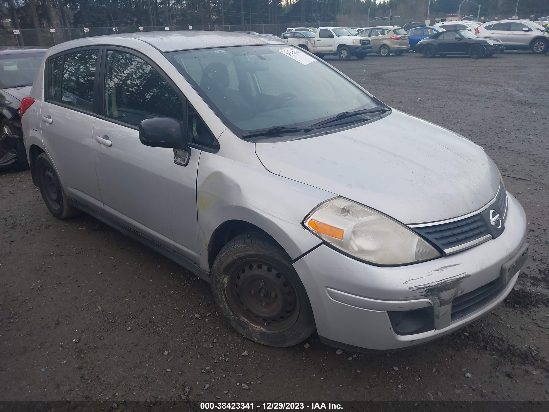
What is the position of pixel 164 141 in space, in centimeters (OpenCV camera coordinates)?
(-66, -39, 259)

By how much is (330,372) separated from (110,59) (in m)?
2.82

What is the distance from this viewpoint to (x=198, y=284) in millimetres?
3400

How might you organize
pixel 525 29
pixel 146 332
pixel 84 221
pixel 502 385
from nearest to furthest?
pixel 502 385
pixel 146 332
pixel 84 221
pixel 525 29

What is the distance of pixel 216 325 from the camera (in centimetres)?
290

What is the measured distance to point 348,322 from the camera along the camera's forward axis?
85.5 inches

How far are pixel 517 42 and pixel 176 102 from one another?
78.6ft

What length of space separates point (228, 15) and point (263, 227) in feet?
168

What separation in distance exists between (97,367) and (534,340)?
2615mm

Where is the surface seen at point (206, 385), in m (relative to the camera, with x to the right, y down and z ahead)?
(-0.38, 1.00, 2.39)

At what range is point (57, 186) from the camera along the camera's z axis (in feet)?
14.3

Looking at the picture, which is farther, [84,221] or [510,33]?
[510,33]

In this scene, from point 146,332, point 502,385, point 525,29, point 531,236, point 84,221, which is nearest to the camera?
point 502,385

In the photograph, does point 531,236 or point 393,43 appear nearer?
point 531,236

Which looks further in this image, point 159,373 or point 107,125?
point 107,125

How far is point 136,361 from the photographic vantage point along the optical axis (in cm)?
260

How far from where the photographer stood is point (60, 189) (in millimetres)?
4316

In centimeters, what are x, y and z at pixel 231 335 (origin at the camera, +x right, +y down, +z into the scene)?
(-28, 84, 280)

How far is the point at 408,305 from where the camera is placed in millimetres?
2043

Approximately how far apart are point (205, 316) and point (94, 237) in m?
1.85

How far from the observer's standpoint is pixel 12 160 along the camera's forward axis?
638 cm

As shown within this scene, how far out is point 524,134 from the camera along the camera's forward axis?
23.2 feet

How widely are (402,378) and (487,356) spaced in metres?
0.53
